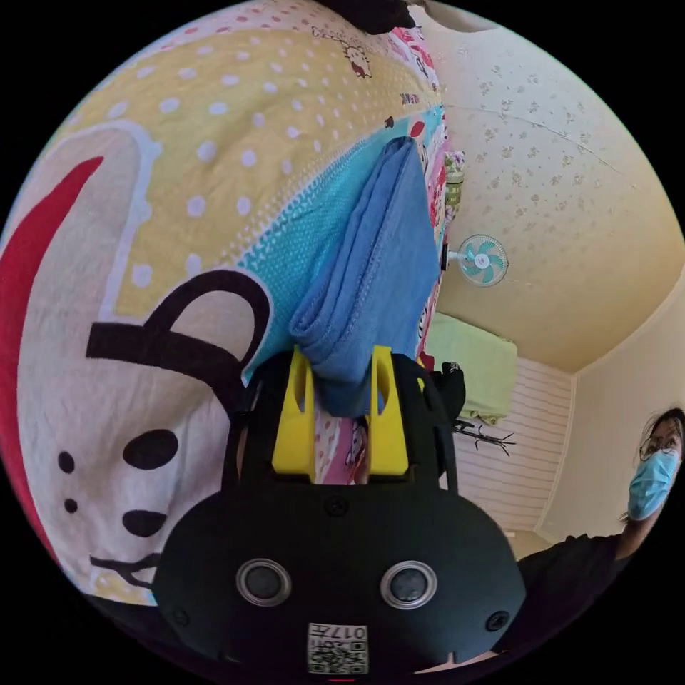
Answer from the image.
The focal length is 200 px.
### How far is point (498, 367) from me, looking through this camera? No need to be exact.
72 in

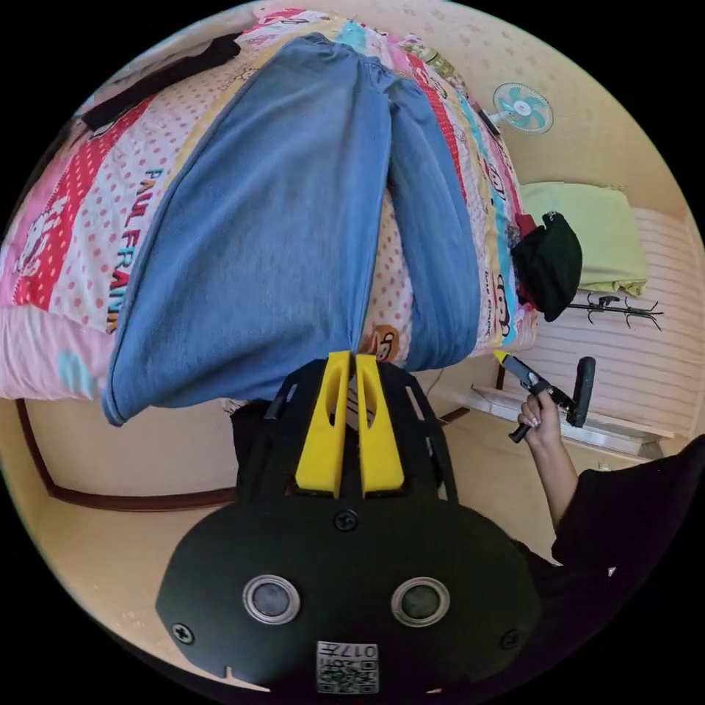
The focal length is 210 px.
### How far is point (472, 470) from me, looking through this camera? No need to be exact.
35 in

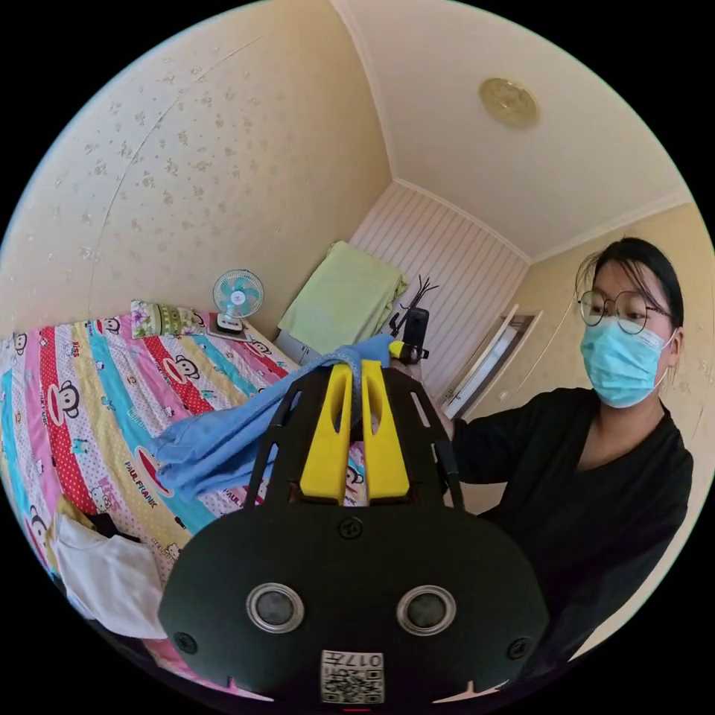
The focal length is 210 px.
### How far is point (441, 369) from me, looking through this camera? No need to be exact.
100 in

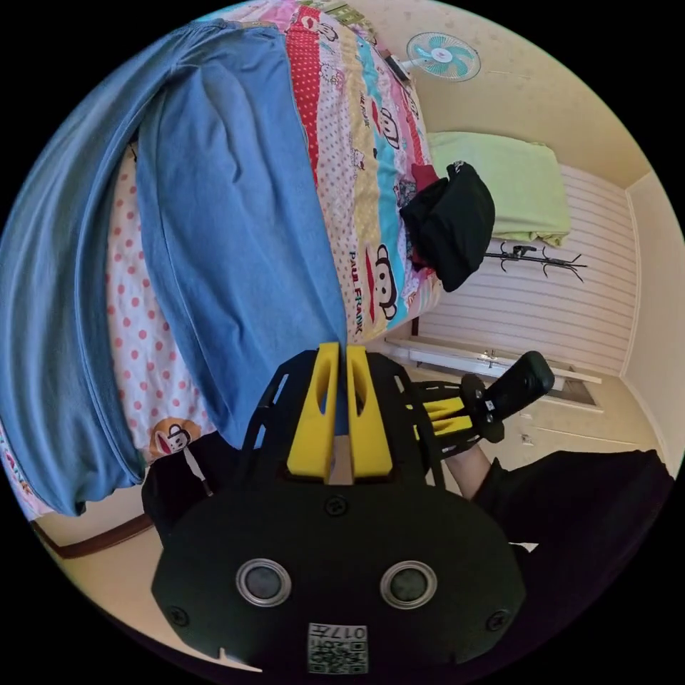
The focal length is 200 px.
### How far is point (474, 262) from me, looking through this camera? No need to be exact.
18 in

